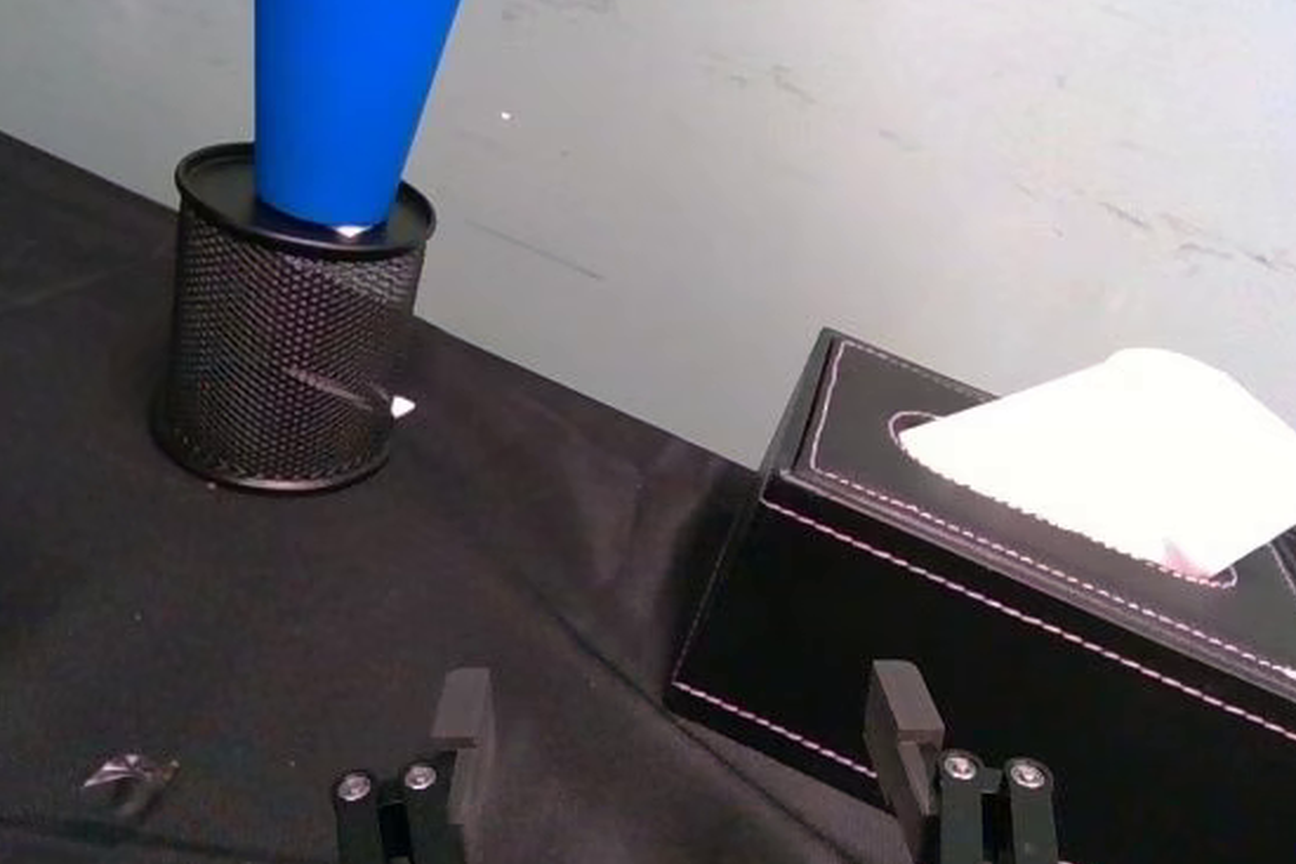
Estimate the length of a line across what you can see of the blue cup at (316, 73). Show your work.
Real size: about 5.0 cm
Endpoints: (258, 54), (423, 109)
Apparent size = sqrt((423 - 258)^2 + (109 - 54)^2) = 174 px
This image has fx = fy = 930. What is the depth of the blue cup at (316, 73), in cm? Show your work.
Distance from the camera = focal length * real size / apparent size = 930 * 5.0 / 174 = 26.7 cm
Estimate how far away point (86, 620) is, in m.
0.255
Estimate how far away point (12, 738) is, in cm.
22.0
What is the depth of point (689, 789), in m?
0.266
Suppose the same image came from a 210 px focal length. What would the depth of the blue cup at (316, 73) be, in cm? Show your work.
Distance from the camera = focal length * real size / apparent size = 210 * 5.0 / 174 = 6.0 cm
